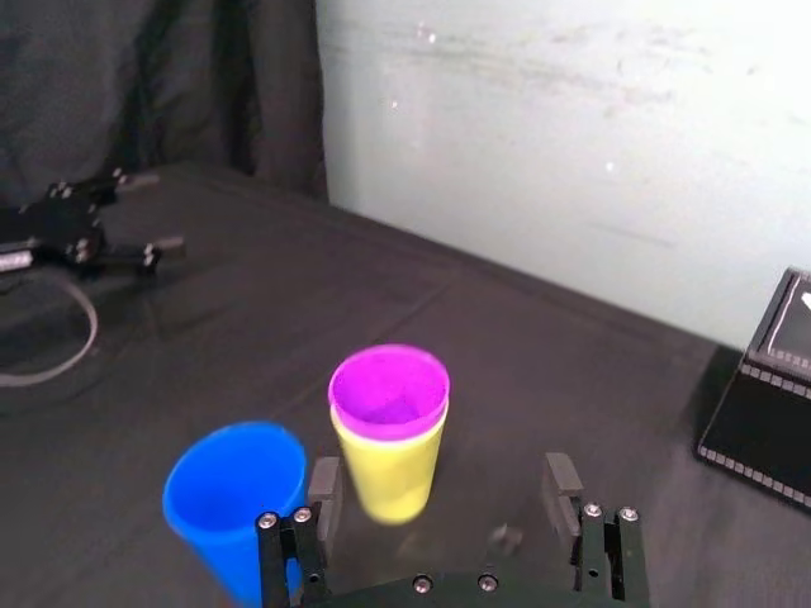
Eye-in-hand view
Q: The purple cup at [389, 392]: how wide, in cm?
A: 6.3 centimetres, roughly.
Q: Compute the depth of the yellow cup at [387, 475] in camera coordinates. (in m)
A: 0.263 metres, roughly.
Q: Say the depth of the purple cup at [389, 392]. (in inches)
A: About 11.8 inches from the camera.
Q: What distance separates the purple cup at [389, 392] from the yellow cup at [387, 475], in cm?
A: My estimate is 5.4 centimetres.
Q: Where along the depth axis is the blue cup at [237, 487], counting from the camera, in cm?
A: The camera is 27.4 centimetres from the blue cup at [237, 487].
